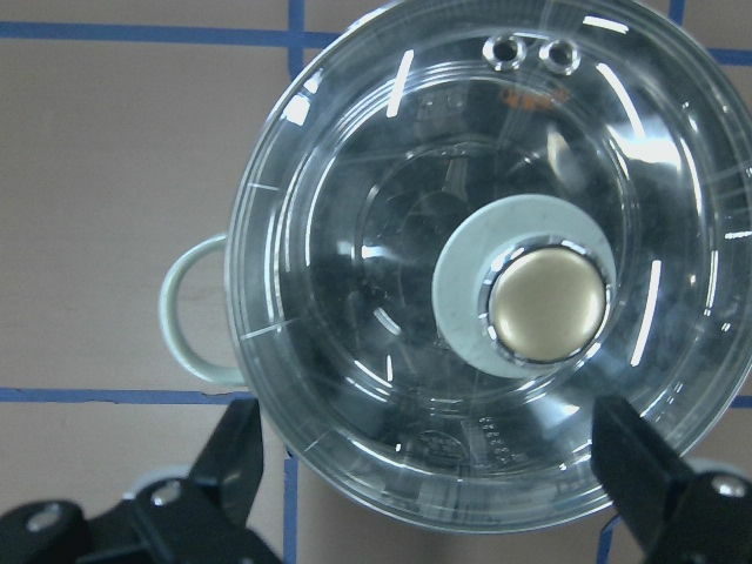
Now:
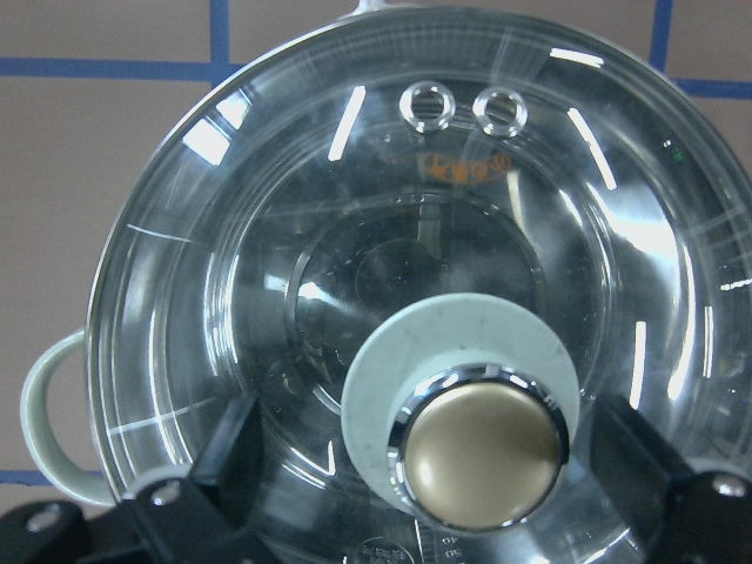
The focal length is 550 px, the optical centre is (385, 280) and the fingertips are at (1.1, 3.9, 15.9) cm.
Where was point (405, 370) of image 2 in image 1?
[486, 251]
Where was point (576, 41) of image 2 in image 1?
[613, 1]
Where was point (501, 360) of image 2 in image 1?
[561, 233]
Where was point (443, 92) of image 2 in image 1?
[517, 40]
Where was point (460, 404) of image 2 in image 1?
[532, 266]
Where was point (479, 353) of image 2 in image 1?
[544, 232]
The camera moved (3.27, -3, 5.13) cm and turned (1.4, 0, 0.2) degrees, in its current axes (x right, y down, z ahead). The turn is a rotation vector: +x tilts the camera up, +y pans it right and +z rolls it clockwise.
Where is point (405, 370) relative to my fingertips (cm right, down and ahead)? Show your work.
Same point in image 1: (486, 251)
Lens distortion: small
Without the rotation = (486, 251) rotated by (-1.4, 0, -0.2) degrees = (486, 264)
Disparity in y = 264 - 370 = -106 px
Pixels from centre = 264 - 280 = -16 px
Depth = (focal length * move down - pixels from centre * move ahead) / disparity = (550 * (-3) - (-16) * 5.13) / (-106) = (-1650 - (-82.08)) / (-106) = -1567.92 / (-106) = 14.8 cm
Right of the camera = (x - centre x) * depth / focal length = (405 - 385) * 14.8 / 550 = 0.5 cm
Down from the camera = (y - centre y) * depth / focal length = (370 - 280) * 14.8 / 550 = 2.4 cm
Offset = (right, down, depth) - fingertips = (0.5, 2.4, 14.8) - (1.1, 3.9, 15.9) = (-0.6, -1.5, -1.1) cm
Would the fingertips close on that exact spot? maybe
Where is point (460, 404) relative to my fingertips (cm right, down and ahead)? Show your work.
Same point in image 1: (532, 266)
Lens distortion: small
Without the rotation = (532, 266) rotated by (-1.4, 0, -0.2) degrees = (532, 279)
Disparity in y = 279 - 404 = -125 px
Pixels from centre = 279 - 280 = -1 px
Depth = (focal length * move down - pixels from centre * move ahead) / disparity = (550 * (-3) - (-1) * 5.13) / (-125) = (-1650 - (-5.13)) / (-125) = -1644.87 / (-125) = 13.2 cm
Right of the camera = (x - centre x) * depth / focal length = (460 - 385) * 13.2 / 550 = 1.8 cm
Down from the camera = (y - centre y) * depth / focal length = (404 - 280) * 13.2 / 550 = 3.0 cm
Offset = (right, down, depth) - fingertips = (1.8, 3.0, 13.2) - (1.1, 3.9, 15.9) = (0.7, -0.9, -2.7) cm
Would the fingertips close on that exact spot? maybe
